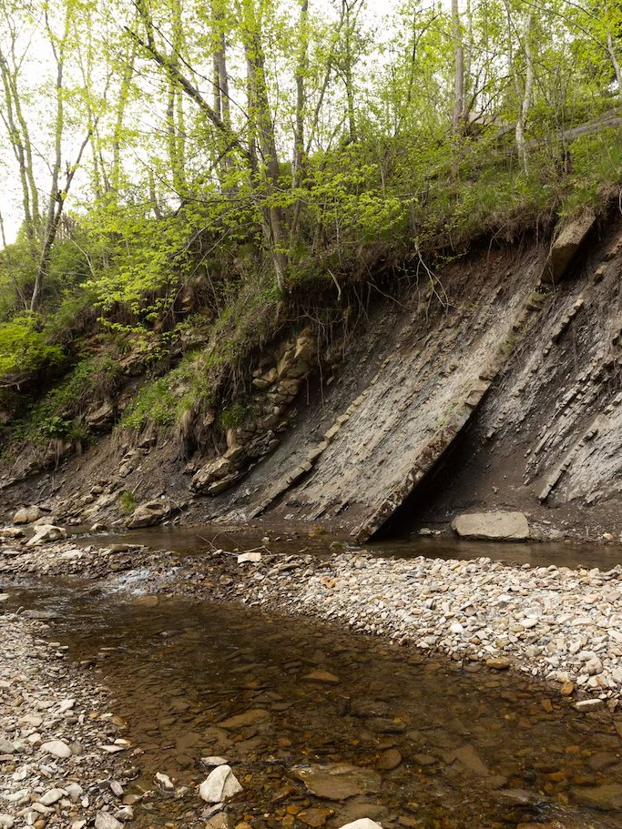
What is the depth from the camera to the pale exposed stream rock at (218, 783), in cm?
332.8
